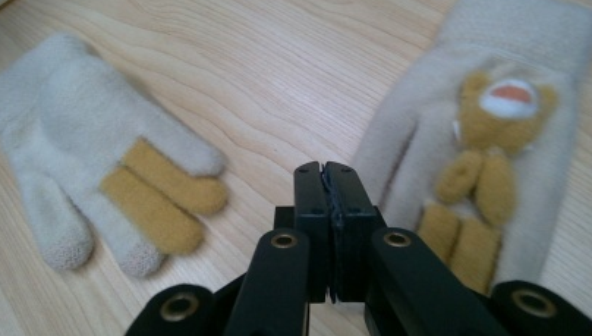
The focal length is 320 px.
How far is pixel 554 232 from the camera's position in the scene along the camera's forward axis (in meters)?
0.149

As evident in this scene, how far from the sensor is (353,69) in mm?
198

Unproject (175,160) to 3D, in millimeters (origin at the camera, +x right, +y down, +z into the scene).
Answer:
(-72, -4, 189)

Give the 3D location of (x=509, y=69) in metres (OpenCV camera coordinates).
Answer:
(0.115, -0.053, 0.171)

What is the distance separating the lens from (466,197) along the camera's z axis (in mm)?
148

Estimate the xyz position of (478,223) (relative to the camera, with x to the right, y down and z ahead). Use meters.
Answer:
(0.081, 0.025, 0.142)

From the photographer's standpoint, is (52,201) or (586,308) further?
(52,201)

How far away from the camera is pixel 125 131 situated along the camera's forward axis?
0.202 m

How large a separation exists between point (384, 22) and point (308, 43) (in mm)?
52

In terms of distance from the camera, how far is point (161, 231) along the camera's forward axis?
0.166 meters

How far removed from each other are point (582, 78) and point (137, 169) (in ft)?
0.843

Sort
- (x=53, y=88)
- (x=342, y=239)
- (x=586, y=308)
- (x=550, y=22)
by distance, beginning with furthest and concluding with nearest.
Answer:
(x=53, y=88)
(x=550, y=22)
(x=586, y=308)
(x=342, y=239)

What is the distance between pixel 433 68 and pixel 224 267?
6.48 inches

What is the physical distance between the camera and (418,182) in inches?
6.46

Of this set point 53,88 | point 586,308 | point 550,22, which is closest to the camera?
point 586,308

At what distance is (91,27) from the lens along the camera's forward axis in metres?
0.248

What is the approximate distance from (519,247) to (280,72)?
0.530ft

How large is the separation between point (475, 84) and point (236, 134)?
0.441ft

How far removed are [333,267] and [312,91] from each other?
134mm

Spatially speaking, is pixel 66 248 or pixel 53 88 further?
pixel 53 88

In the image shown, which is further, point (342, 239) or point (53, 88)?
point (53, 88)

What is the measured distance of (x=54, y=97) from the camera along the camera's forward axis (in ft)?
0.673

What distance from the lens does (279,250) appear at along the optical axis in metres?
0.069
